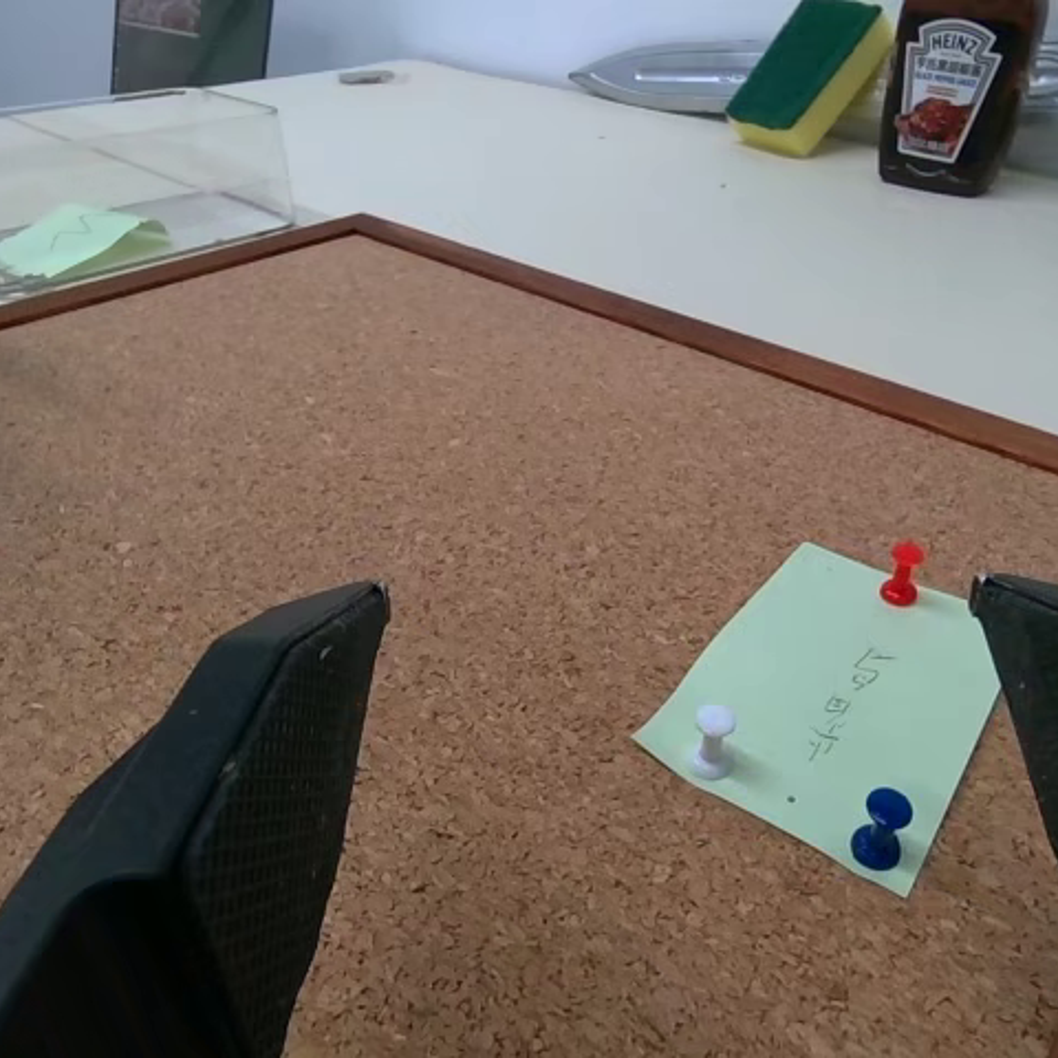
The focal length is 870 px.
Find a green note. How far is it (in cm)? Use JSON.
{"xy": [854, 693], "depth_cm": 16.5}
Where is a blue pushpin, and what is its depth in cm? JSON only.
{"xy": [887, 805], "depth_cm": 13.1}
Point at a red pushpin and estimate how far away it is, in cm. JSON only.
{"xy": [898, 589], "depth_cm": 18.8}
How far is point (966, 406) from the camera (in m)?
0.259
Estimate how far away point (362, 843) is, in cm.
13.7
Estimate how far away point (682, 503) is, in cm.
21.8
